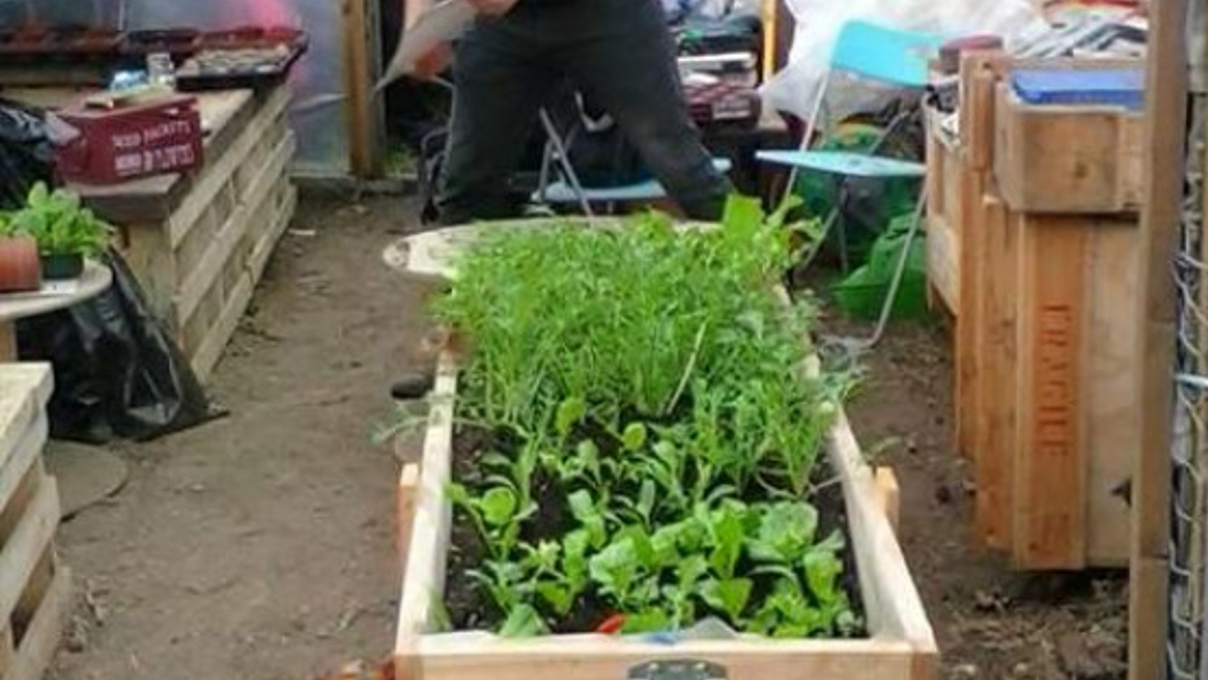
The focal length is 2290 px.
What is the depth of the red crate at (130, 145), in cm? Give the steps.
Edges: (58, 153), (202, 134)
True size ≈ 38.0 cm
Size in pixels = √((202 - 58)² + (153 - 134)²) = 145 px
Depth = focal length · true size / size in pixels = 2290 · 38.0 / 145 = 600.1 cm
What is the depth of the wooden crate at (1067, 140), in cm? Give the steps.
Edges: (993, 148), (1143, 148)
True size ≈ 27.7 cm
Size in pixels = 1143 - 993 = 150 px
Depth = focal length · true size / size in pixels = 2290 · 27.7 / 150 = 422.9 cm
